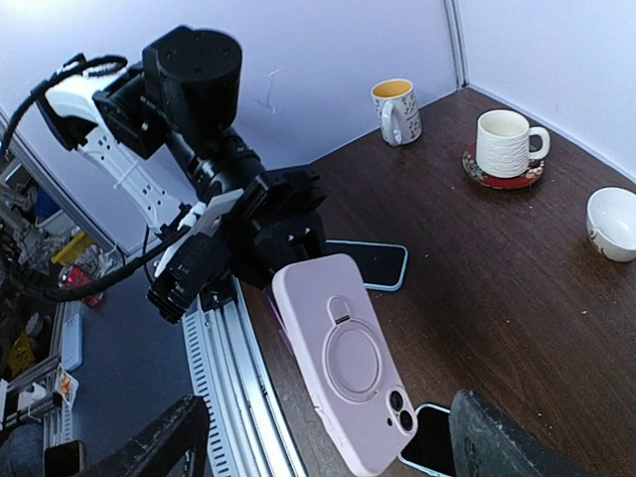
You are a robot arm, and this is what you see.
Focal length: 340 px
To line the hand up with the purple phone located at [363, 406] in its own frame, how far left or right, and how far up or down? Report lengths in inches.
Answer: right 1, down 4
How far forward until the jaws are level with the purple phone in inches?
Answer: 3
